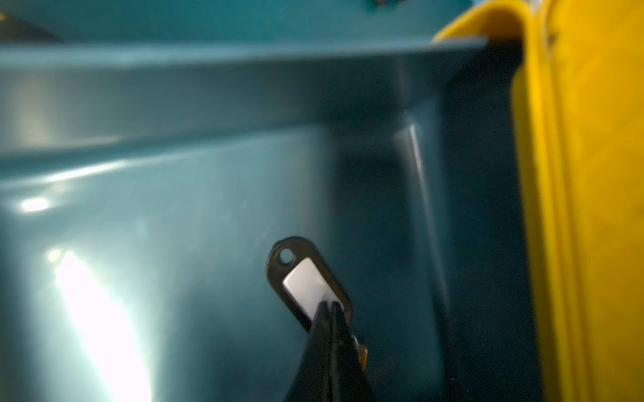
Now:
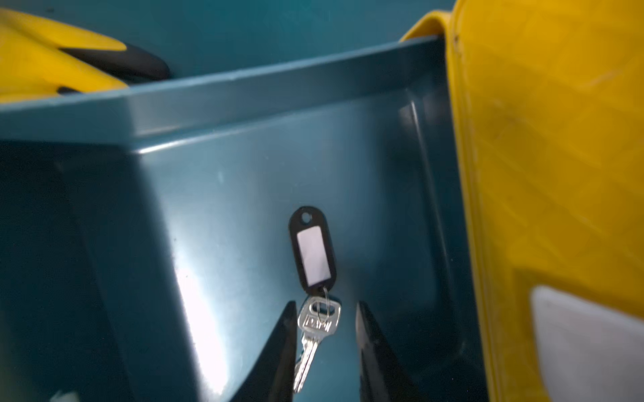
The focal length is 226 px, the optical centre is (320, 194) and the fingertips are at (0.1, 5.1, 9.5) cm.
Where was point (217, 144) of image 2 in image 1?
[141, 174]
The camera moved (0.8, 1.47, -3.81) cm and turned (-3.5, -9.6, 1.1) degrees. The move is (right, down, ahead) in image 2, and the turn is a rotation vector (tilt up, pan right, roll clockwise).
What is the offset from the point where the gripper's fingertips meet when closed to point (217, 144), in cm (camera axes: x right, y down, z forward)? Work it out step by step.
In image 1: (141, 174)
Lens distortion: small
Without the rotation = (141, 174) rotated by (3.5, 9.6, -1.1) degrees = (195, 166)
Shift in x = 195 − 217 = -22 px
Pixels from centre = 195 − 320 = -125 px
Depth = (focal length × move right − pixels from centre × move ahead) / shift = (226 × 0.8 − (-125) × (-3.81)) / (-22) = (180.8 − 476.25) / (-22) = -295.45 / (-22) = 13.4 cm
Right of the camera ≈ -6.1 cm
Down from the camera ≈ -2.7 cm
From the fingertips = (right, down, depth) − fingertips = (-6.1, -2.7, 13.4) − (0.1, 5.1, 9.5) = (-6.2, -7.8, 3.9) cm
Between the fingers? no
